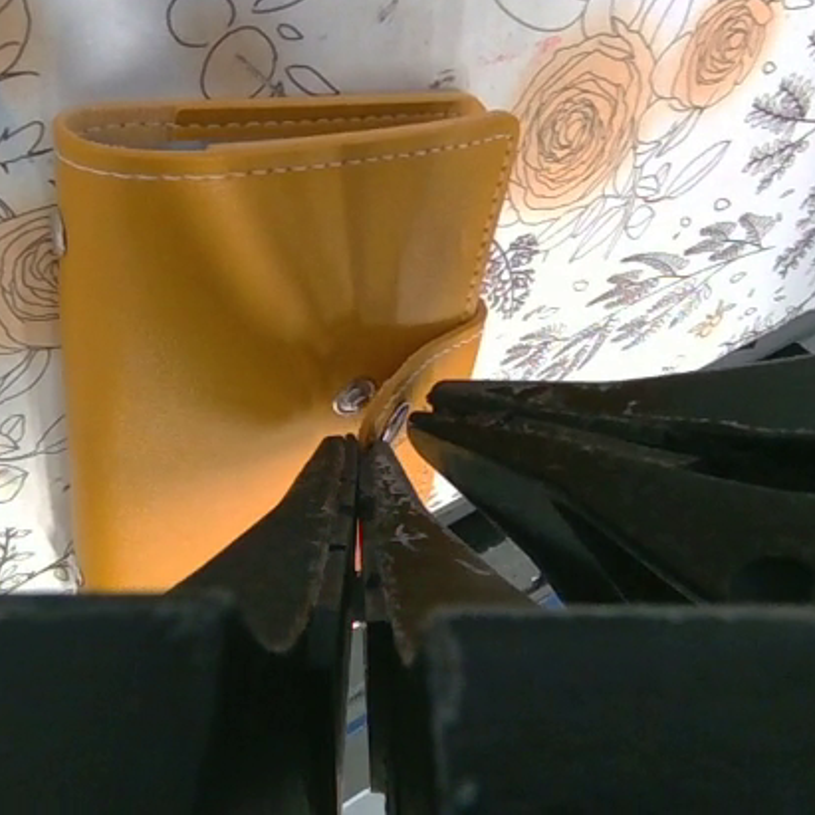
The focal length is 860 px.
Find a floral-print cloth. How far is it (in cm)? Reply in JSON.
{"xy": [810, 52], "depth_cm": 20.2}
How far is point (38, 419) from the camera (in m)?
0.145
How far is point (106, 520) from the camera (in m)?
0.140
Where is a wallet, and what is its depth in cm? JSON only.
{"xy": [278, 221], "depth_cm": 11.7}
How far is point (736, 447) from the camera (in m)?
0.098
